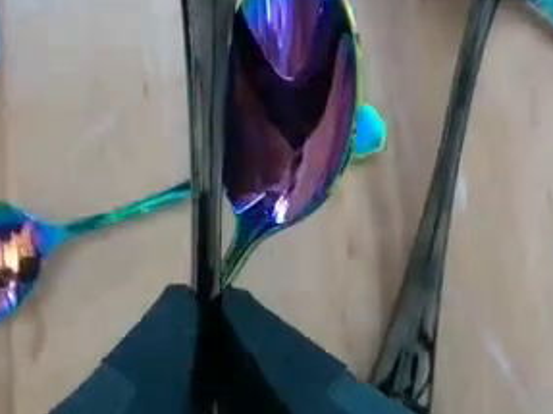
**What is the distance between the camera and the spot at (263, 112)? Tell me briefly.**
It's about 10.4 cm away.

**Next: the spot at (266, 85) or the spot at (525, 97), which is closer to the camera? Tell me briefly.**
The spot at (266, 85) sits closer.

**Work out how far the spot at (257, 128) is from the camera's viewpoint. Tell me briefly.**
It's roughly 10.4 cm from the lens.

